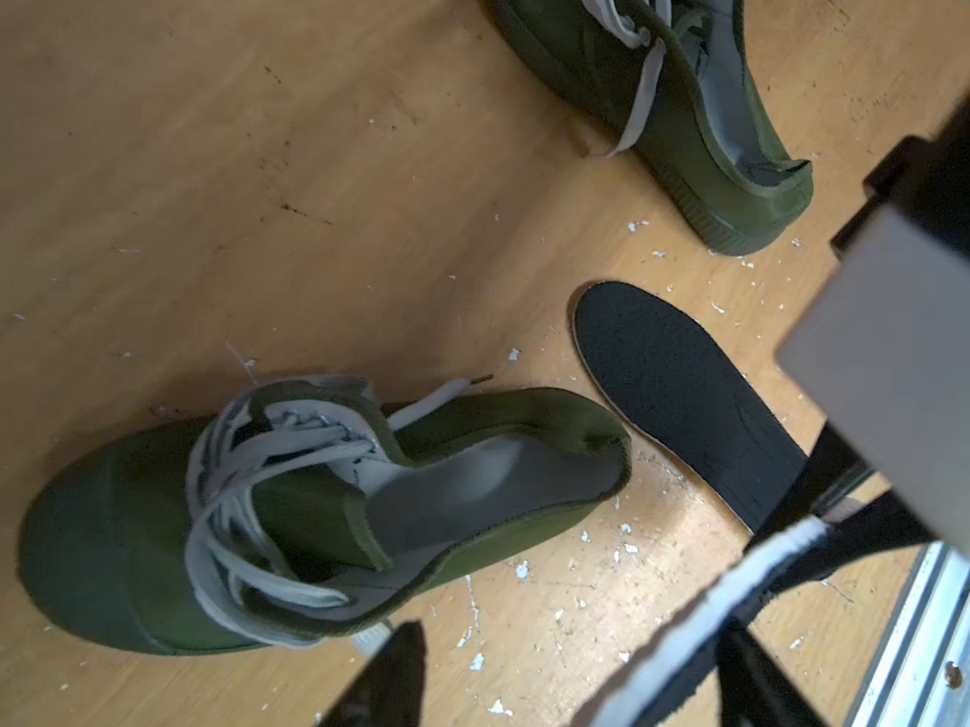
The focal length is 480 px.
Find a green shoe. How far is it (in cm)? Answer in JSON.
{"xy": [262, 525], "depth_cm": 18.7}
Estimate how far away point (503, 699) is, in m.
0.267
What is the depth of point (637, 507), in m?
0.305
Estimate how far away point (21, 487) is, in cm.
22.3
